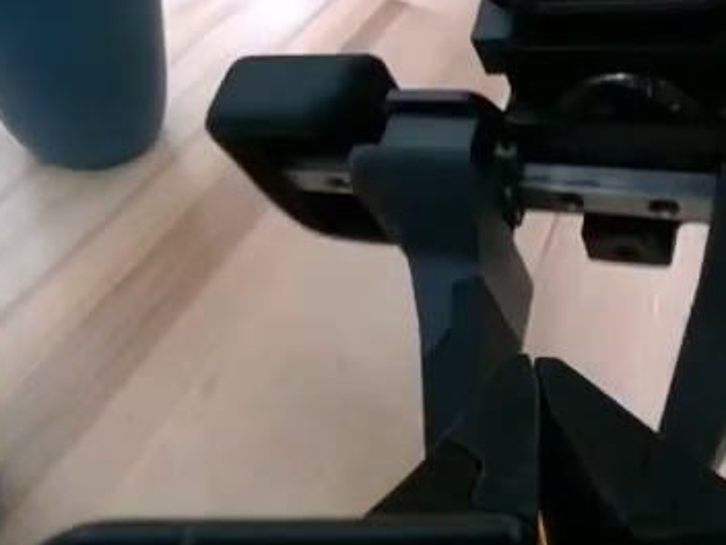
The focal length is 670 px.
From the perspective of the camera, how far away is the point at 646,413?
0.23 meters

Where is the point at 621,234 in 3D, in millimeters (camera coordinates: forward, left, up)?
(153, -62, 9)

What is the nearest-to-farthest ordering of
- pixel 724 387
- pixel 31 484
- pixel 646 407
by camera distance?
pixel 724 387 → pixel 31 484 → pixel 646 407

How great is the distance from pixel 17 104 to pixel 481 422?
0.810ft

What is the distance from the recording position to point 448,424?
0.413ft

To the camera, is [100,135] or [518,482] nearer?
[518,482]

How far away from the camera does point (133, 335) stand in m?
0.24

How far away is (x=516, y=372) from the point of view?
0.10 metres

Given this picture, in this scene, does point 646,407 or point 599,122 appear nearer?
point 599,122

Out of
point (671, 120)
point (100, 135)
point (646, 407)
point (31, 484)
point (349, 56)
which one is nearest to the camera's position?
point (671, 120)

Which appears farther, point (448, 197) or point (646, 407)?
point (646, 407)

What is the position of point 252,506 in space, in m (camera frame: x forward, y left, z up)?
(0.203, 0.031, -0.069)

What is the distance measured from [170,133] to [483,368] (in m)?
0.23

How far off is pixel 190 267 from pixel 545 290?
0.448 feet

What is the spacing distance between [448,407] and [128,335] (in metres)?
0.15

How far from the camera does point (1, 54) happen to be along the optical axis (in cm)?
24.9

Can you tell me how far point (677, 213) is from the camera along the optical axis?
0.13 meters

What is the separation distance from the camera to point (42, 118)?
10.65 inches

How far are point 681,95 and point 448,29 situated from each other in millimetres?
281

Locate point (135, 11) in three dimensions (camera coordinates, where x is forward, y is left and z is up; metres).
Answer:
(0.256, 0.080, 0.094)

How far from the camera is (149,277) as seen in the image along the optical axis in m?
0.26

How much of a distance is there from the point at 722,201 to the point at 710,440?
0.04 m

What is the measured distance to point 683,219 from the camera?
13.4 centimetres
